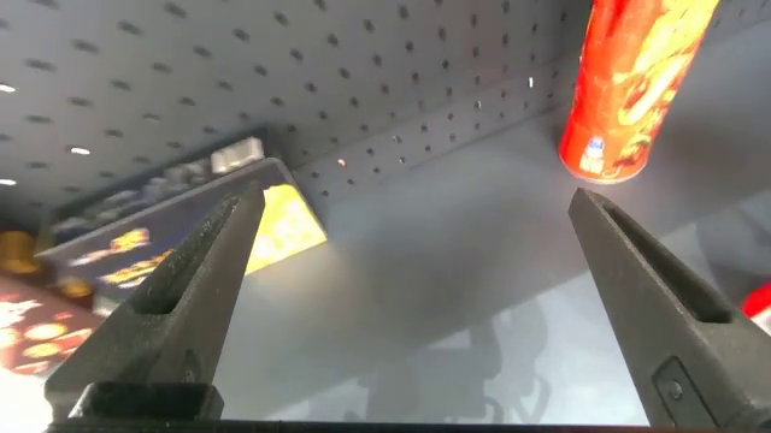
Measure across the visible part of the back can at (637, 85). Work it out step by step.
Real size ≈ 6.3 cm
Edges: (579, 69), (673, 96)
Apparent size = sqrt((673 - 579)^2 + (96 - 69)^2) = 98 px
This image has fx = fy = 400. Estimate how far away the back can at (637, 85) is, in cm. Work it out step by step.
Distance = focal length * real size / apparent size = 400 * 6.3 / 98 = 25.7 cm
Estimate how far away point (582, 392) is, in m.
0.237
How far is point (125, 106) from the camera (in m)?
0.234
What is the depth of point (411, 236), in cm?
32.7
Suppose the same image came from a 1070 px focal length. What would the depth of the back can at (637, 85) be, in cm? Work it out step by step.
Distance = focal length * real size / apparent size = 1070 * 6.3 / 98 = 68.8 cm
